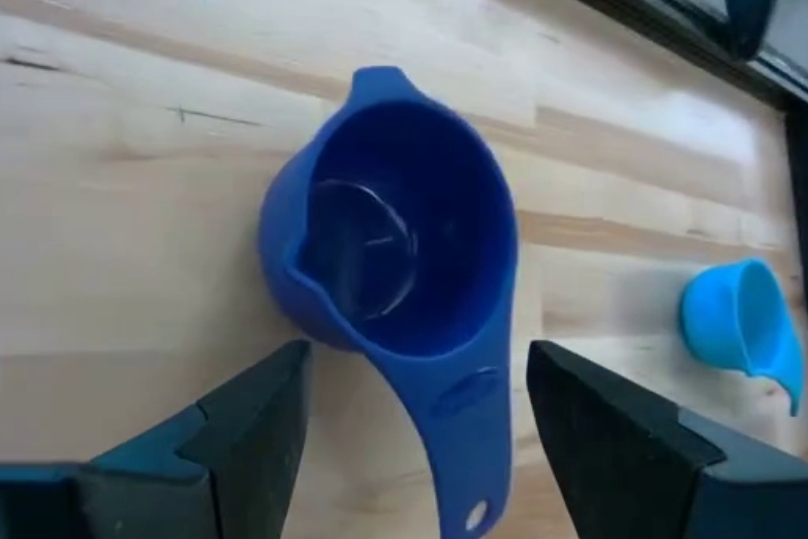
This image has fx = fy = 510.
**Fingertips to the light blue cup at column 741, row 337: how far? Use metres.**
0.246 m

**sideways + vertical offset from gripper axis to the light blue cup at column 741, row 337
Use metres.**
right 0.184 m / down 0.068 m

